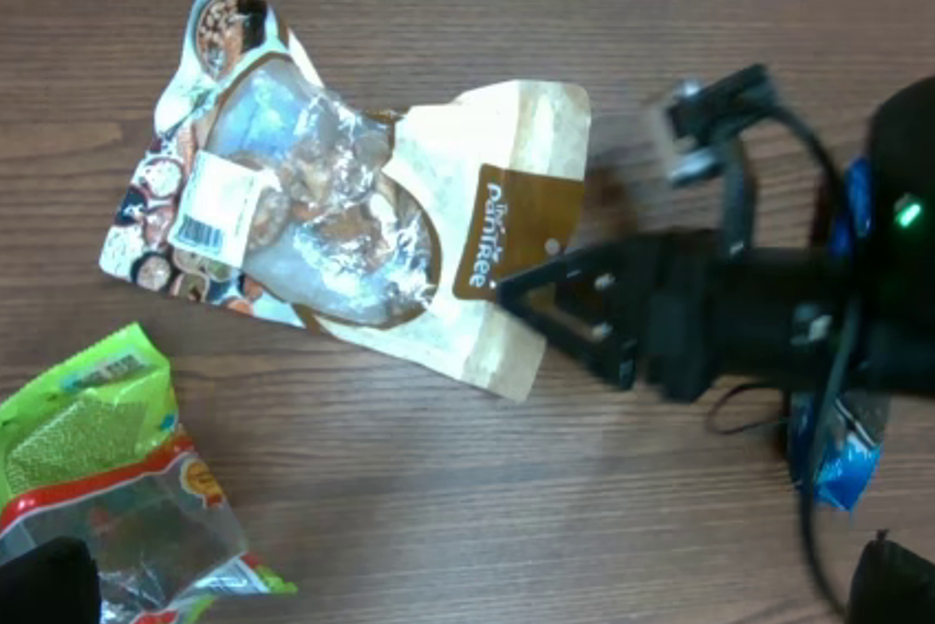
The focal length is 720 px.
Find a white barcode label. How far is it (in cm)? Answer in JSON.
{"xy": [228, 184], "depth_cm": 33.9}
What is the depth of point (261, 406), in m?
0.371
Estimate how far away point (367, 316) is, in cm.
37.0
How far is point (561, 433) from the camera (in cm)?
39.5
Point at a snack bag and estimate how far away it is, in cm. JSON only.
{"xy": [76, 466], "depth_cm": 31.0}
